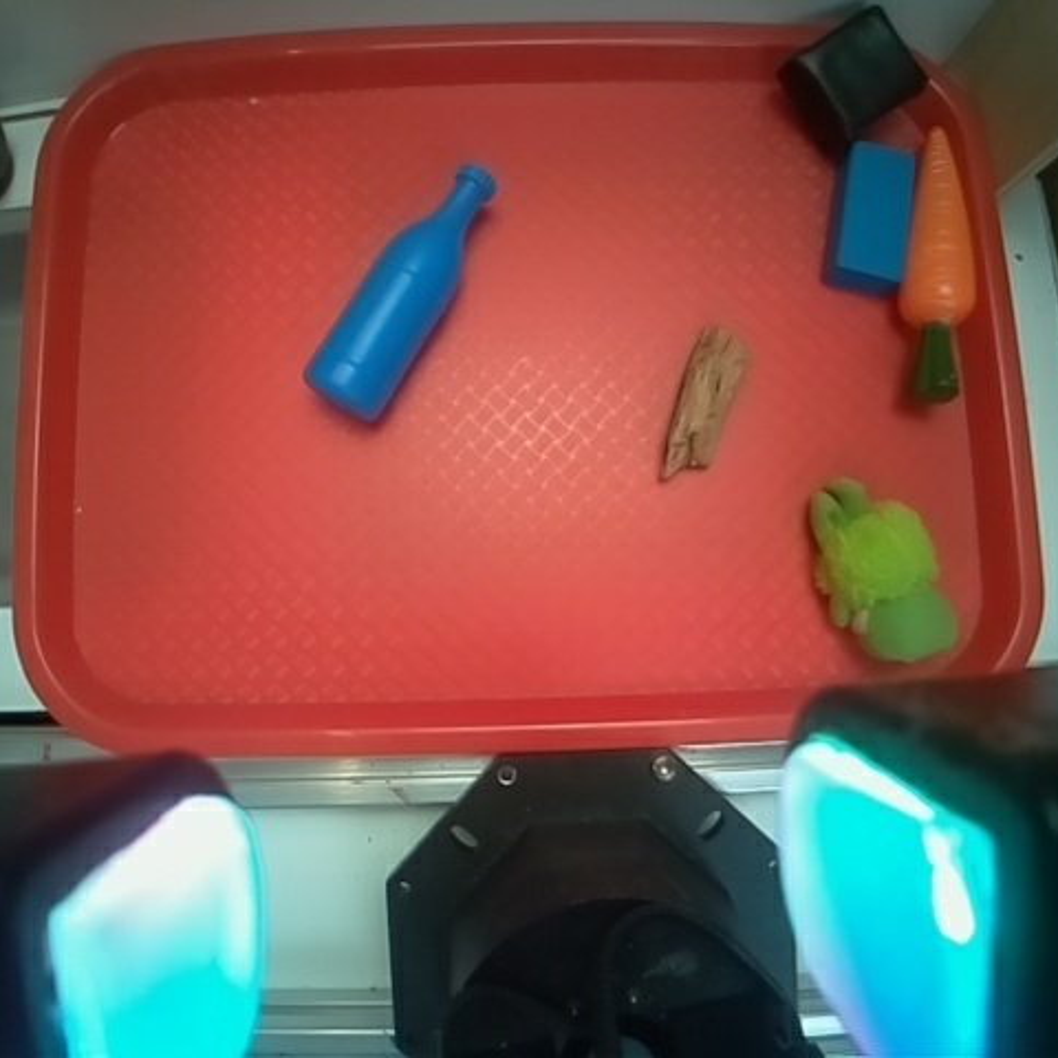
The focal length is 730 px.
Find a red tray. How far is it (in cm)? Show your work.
Location: (516, 660)
Edge pixels: (23, 398), (1020, 381)
Apparent span = √((1020 − 23)² + (398 − 381)²) = 997 px
True span ≈ 41.5 cm
Depth = focal length × true span ÷ apparent span = 730 × 41.5 ÷ 997 = 30.4 cm
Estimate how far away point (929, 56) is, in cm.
30.9
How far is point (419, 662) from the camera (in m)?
0.297
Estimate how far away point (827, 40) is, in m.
0.284
